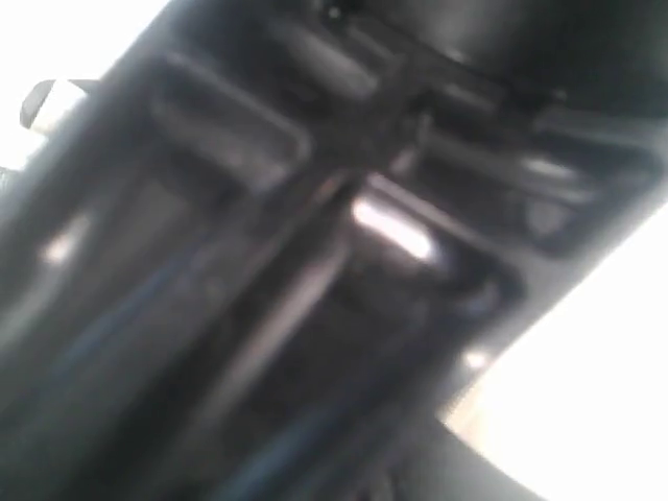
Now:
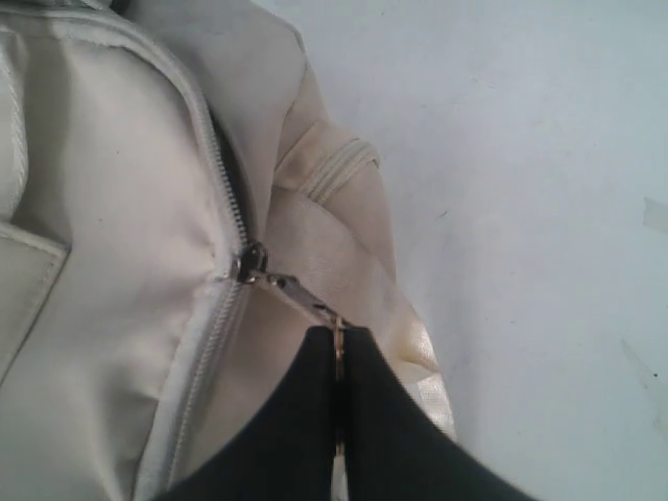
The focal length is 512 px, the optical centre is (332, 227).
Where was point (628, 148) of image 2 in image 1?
out of view
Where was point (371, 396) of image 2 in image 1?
on the gripper
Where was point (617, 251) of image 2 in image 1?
out of view
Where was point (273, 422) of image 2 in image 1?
on the gripper
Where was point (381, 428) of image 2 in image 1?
on the gripper
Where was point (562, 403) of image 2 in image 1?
out of view
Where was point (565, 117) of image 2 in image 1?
out of view
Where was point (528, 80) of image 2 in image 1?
out of view
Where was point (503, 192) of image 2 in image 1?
out of view
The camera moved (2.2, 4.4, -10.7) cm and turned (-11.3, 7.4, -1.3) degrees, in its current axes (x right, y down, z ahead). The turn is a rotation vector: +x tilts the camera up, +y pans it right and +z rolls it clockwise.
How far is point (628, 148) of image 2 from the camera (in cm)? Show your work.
Match in image 1: out of view, so can't triangulate
Estimated depth ≈ 35.8 cm
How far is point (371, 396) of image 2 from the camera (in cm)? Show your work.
Match in image 1: it moves with the camera, so can't triangulate
Estimated depth ≈ 8.6 cm
